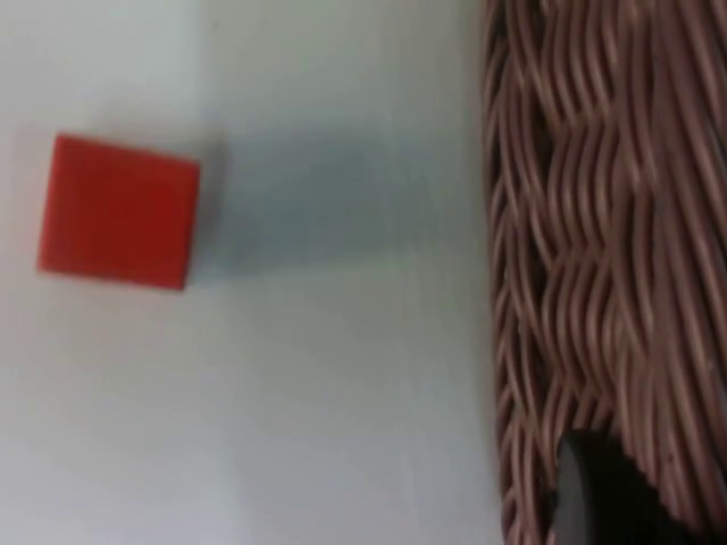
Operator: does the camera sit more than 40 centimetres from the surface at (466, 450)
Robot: no
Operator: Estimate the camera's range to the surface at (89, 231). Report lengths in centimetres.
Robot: I'd estimate 14.7 centimetres.
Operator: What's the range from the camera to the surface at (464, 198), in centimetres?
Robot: The camera is 21.0 centimetres from the surface at (464, 198).
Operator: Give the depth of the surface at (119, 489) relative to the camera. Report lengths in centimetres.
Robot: About 17.4 centimetres.
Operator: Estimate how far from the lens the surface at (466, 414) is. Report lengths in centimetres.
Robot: 20.8 centimetres.
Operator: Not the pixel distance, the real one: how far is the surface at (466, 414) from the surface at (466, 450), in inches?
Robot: Close to 0.4 inches.
